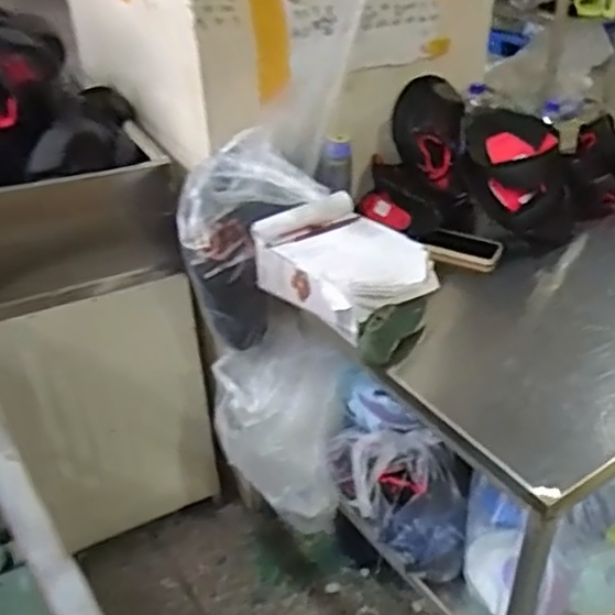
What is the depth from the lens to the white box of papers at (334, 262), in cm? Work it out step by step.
Edges: (271, 216), (413, 307)
Physical span across the view ≈ 27.9 cm
Apparent span = sqrt((413 - 271)^2 + (307 - 216)^2) = 169 px
Focal length ≈ 730 px
Distance from the camera = focal length * physical span / apparent span = 730 * 27.9 / 169 = 120.5 cm
